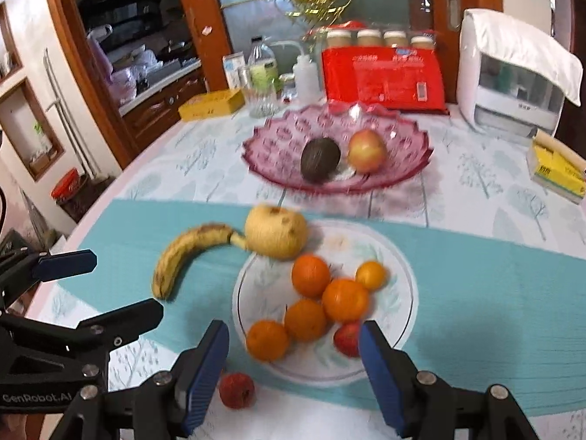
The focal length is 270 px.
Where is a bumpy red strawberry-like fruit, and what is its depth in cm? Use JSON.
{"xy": [238, 390], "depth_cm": 20.7}
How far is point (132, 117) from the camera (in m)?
1.169
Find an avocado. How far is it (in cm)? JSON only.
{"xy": [320, 158], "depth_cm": 36.3}
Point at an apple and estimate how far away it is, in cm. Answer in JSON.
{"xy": [366, 144], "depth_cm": 34.6}
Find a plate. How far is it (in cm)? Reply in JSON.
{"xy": [276, 144], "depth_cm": 41.3}
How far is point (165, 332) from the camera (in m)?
0.280
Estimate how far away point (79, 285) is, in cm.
35.1
